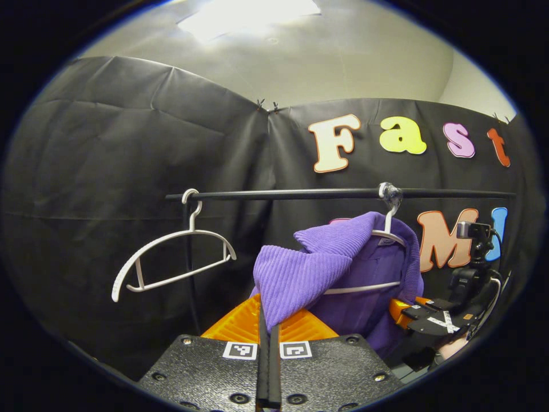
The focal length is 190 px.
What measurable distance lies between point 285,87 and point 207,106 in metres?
0.713

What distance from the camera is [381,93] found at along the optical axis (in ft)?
2.369

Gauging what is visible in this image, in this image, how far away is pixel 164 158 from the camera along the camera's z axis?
46.7 centimetres

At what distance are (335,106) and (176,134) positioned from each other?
0.816m

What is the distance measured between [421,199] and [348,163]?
0.376 metres

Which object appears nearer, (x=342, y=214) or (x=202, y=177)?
(x=202, y=177)

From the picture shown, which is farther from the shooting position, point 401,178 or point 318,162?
point 318,162

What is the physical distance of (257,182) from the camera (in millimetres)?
821

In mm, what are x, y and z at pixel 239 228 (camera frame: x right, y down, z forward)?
(-139, 99, 708)

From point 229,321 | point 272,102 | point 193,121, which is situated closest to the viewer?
point 229,321

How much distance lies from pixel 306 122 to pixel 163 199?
83.0cm

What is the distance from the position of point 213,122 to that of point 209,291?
2.459ft

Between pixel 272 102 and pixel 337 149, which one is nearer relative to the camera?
pixel 337 149

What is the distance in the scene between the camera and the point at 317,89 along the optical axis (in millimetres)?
927

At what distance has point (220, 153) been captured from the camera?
0.665 meters

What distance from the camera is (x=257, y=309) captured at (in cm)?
10.9

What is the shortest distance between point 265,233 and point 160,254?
1.644ft

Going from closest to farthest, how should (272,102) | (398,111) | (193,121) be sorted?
(193,121), (398,111), (272,102)

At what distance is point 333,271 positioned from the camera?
0.135 metres

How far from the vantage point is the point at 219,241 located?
2.042 feet

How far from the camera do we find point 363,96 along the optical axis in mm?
770

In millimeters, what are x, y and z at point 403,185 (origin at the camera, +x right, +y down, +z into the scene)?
(534, -98, 617)

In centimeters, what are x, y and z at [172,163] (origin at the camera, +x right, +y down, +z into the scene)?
(-31.3, -15.2, 49.0)
